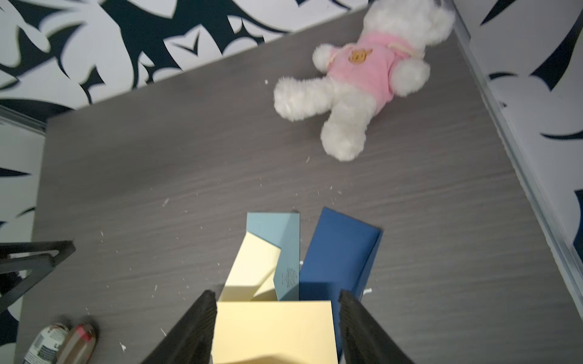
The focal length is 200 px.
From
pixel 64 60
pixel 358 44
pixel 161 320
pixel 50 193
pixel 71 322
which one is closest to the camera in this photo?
pixel 358 44

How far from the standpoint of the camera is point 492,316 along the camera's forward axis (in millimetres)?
301

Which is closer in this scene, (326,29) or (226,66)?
(326,29)

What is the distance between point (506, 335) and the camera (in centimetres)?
29.3

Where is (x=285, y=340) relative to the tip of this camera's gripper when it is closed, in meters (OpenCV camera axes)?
(0.007, 0.191, 0.241)

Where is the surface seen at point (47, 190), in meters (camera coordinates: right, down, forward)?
(-0.662, 0.019, 0.578)

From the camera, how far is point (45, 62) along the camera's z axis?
0.495 metres

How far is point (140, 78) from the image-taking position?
1.899ft

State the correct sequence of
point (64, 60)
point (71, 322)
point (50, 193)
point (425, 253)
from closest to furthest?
1. point (425, 253)
2. point (71, 322)
3. point (64, 60)
4. point (50, 193)

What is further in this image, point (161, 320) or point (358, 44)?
point (161, 320)

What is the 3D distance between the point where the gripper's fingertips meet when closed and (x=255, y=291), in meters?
0.326

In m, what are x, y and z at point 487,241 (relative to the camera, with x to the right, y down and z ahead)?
(0.326, 0.084, 0.320)

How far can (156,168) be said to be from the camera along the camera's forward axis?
0.508m

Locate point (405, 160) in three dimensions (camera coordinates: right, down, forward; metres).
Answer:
(0.229, -0.039, 0.372)

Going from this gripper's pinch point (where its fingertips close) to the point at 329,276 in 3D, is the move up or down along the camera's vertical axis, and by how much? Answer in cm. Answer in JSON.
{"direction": "down", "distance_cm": 10.2}

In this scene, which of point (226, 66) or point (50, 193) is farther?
point (50, 193)

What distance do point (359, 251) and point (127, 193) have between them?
55.2 cm

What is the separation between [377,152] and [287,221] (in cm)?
21.3

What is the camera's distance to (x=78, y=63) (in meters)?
0.512

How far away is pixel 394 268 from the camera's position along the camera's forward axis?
1.120 ft

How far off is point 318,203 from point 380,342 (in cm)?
33.4

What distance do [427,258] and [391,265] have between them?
0.057 meters

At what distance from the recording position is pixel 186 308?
0.415 meters

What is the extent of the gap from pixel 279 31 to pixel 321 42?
0.116 m

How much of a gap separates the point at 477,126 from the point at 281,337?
1.575 ft

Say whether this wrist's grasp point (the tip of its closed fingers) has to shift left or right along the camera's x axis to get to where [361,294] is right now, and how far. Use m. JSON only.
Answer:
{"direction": "right", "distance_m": 0.136}

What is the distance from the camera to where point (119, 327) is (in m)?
0.441
